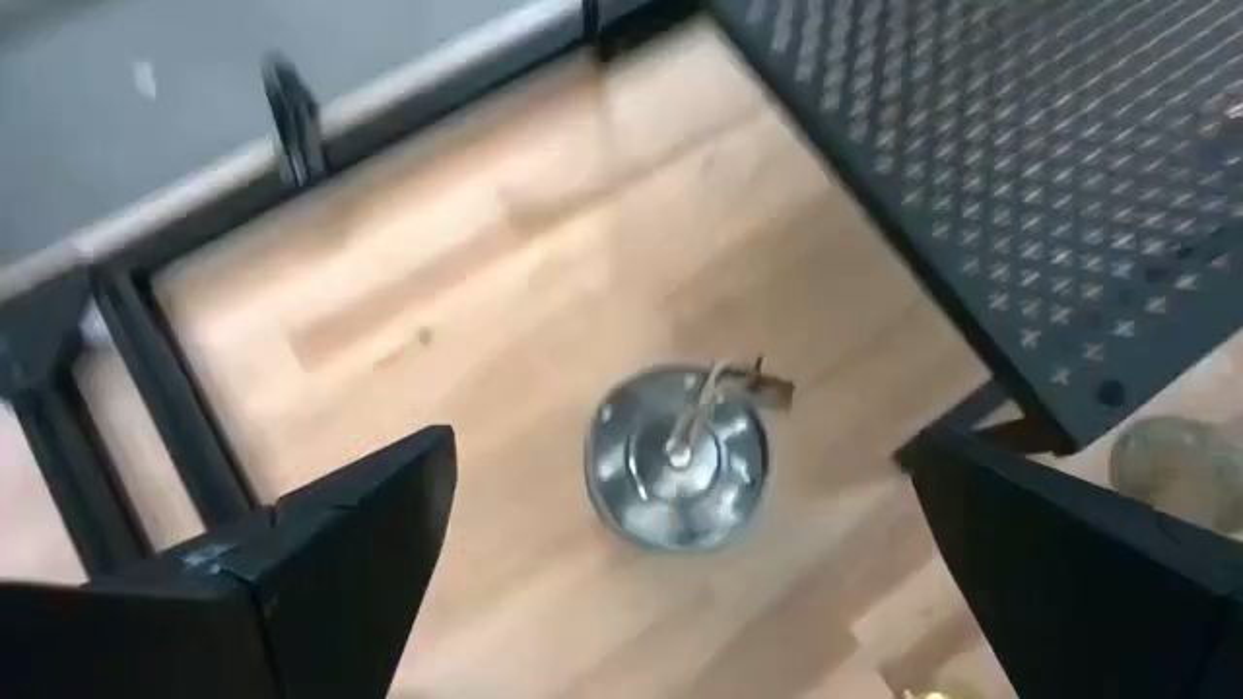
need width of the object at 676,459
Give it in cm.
Approximately 8.8 cm
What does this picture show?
It shows a slightly blurry view past dark gripper fingers of a shiny round metal object with a string on it, lying on a light wooden surface between a dark frame and a perforated dark metal panel.
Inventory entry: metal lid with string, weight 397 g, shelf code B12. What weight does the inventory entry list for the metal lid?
397 g
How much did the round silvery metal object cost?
The photo gives no way to tell what it cost.
